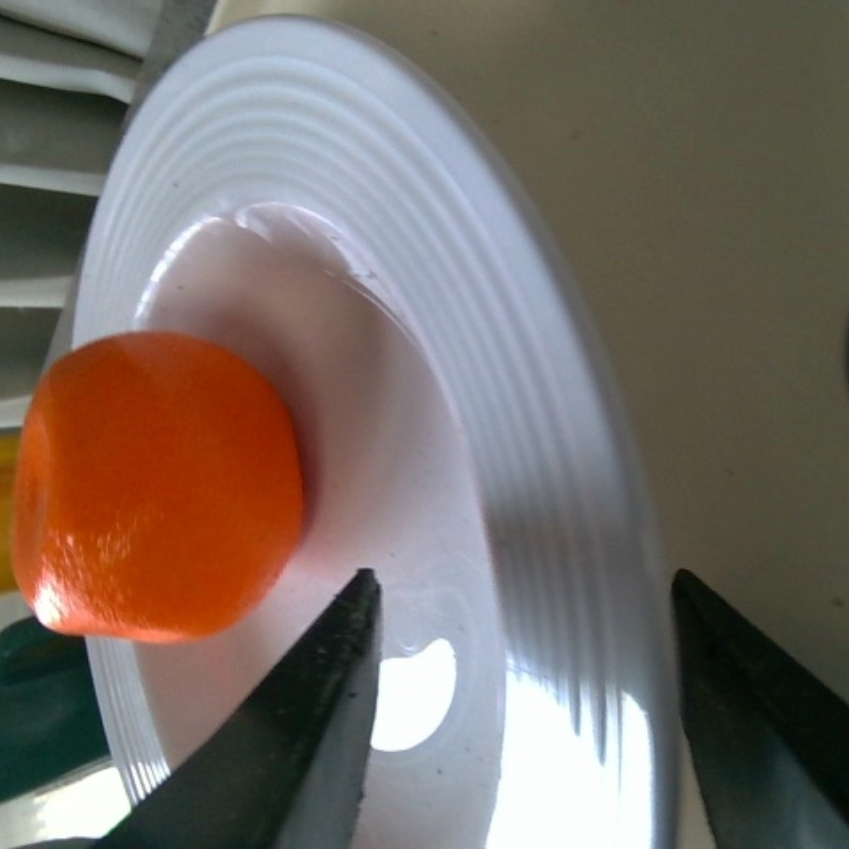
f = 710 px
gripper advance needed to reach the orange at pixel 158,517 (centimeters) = 4
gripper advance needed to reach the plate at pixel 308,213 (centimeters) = 5
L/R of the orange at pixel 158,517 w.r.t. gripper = left
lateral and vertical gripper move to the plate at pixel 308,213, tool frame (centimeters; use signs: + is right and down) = -4, -4
